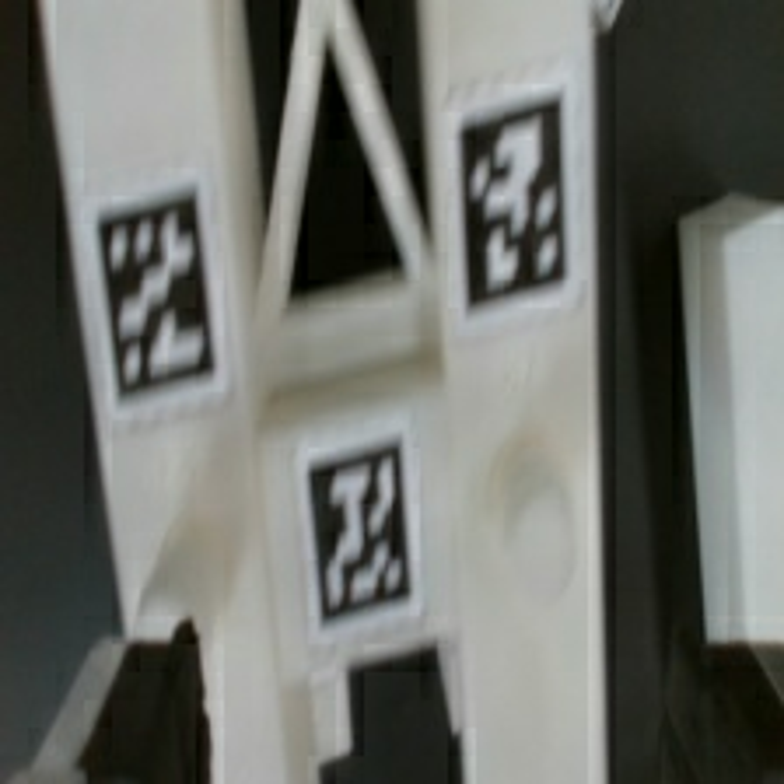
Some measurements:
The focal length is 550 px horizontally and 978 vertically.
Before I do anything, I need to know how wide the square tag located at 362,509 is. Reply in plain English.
The width of the square tag located at 362,509 is 0.022 m.
